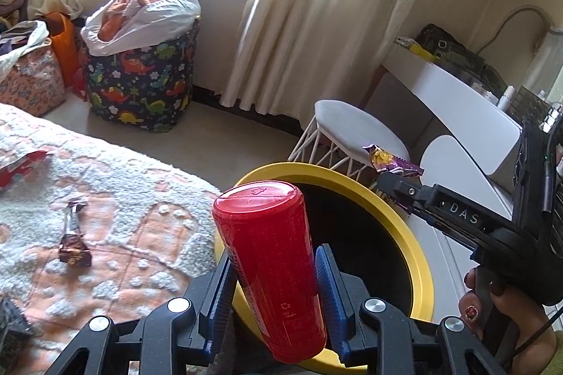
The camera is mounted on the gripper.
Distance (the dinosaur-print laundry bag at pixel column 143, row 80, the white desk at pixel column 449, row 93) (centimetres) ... 109.4
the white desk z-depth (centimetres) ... 65.8
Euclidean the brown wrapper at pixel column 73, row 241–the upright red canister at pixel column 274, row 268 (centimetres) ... 19.3
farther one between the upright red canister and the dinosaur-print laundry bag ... dinosaur-print laundry bag
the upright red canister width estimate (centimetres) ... 3.1
